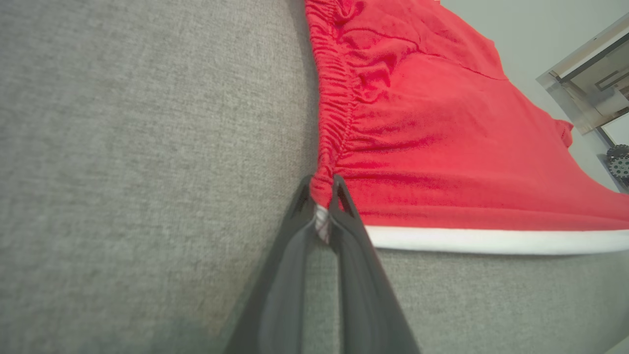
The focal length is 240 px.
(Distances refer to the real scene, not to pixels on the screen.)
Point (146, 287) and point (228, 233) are 2.7 centimetres apart.
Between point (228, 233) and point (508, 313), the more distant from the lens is point (508, 313).
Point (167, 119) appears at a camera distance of 8.7 centimetres.
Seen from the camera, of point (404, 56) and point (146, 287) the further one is point (404, 56).
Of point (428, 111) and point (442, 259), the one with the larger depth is point (428, 111).
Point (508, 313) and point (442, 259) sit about 5.8 centimetres from each other.
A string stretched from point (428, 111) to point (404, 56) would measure 5.2 centimetres.
